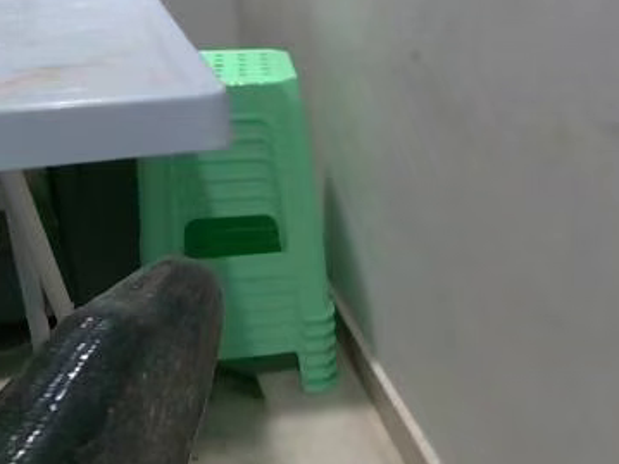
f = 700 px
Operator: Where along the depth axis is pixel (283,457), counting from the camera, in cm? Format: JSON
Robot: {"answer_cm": 111.7}
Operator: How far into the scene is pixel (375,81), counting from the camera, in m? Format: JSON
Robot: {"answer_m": 1.020}
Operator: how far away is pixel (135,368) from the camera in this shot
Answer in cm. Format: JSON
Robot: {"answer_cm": 7.3}
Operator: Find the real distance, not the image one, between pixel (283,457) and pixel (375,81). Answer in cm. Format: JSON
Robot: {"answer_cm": 60.5}
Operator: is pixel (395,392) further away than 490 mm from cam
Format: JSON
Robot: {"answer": true}
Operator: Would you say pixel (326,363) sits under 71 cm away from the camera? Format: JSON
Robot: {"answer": false}
